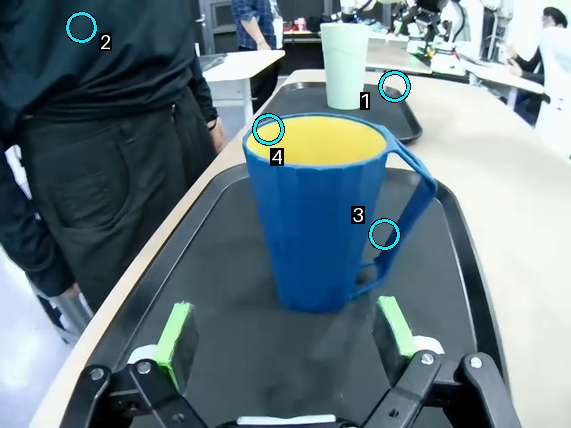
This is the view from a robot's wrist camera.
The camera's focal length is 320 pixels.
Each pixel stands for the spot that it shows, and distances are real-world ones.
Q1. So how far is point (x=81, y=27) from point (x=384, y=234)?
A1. roughly 37.5 centimeters

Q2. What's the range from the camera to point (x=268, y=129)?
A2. roughly 18.6 centimeters

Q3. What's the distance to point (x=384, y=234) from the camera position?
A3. roughly 28.1 centimeters

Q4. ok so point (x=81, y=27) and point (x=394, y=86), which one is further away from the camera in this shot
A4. point (x=394, y=86)

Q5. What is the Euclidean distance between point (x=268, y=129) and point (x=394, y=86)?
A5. roughly 68.8 centimeters

